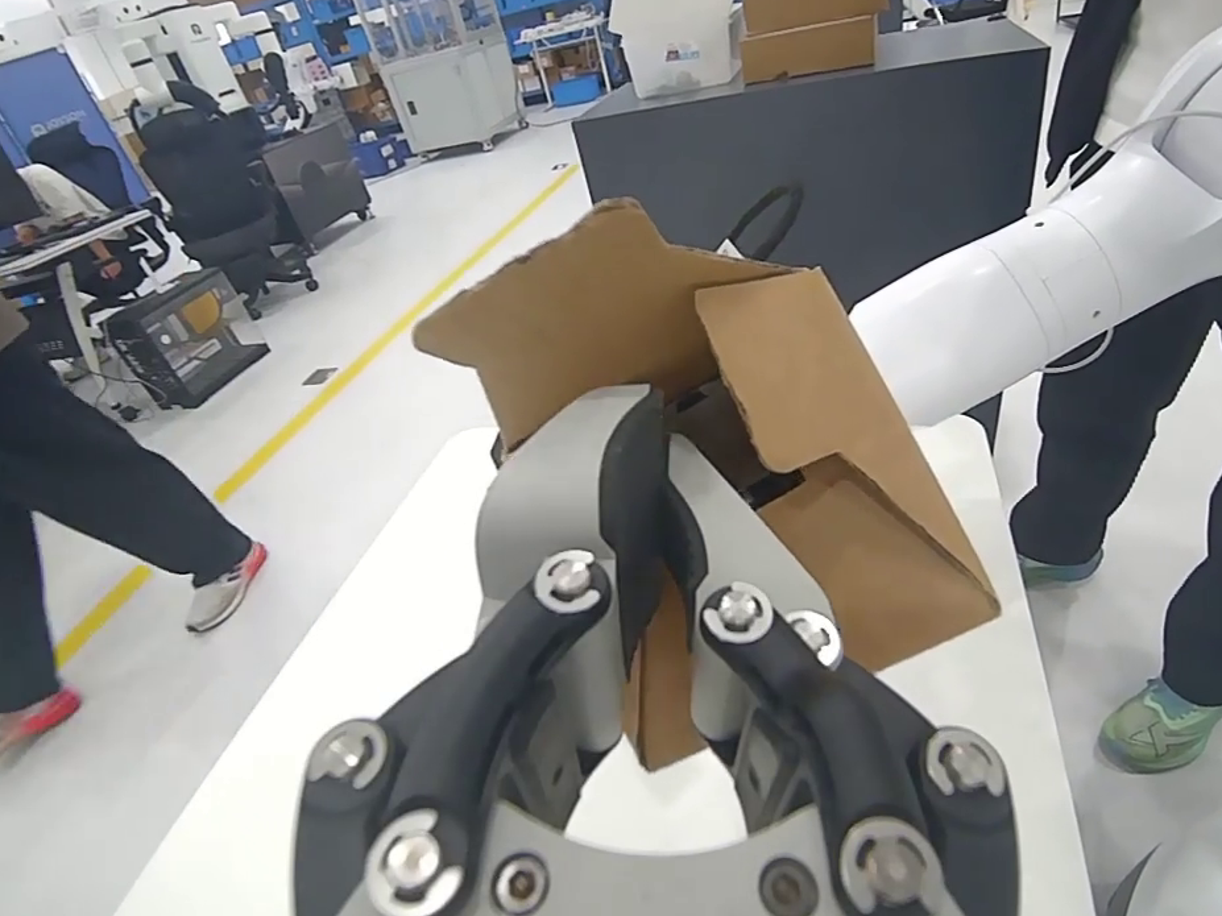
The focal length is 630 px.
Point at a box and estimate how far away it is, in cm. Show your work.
Location: (841, 45)
Endpoints: (741, 59), (876, 39)
Apparent span = sqrt((876 - 741)^2 + (59 - 39)^2) = 136 px
Real span ≈ 20.9 cm
Distance = focal length * real span / apparent span = 630 * 20.9 / 136 = 96.8 cm
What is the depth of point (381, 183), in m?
5.417
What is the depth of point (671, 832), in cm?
37.7
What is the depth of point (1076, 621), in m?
1.129
